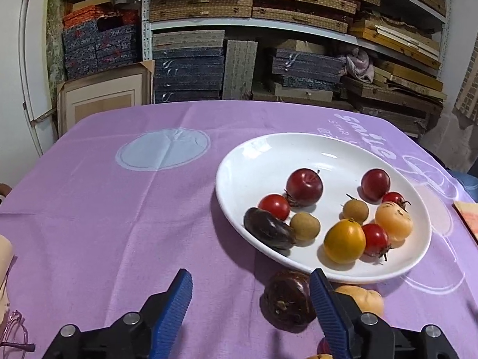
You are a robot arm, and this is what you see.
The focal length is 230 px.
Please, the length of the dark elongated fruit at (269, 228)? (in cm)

About 4.7cm.

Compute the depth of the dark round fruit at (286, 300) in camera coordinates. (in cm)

About 15.0cm.

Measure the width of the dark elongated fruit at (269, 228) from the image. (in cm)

About 2.2cm.

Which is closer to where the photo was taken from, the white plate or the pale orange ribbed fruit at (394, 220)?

The pale orange ribbed fruit.

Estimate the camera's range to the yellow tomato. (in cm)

About 18.2cm.

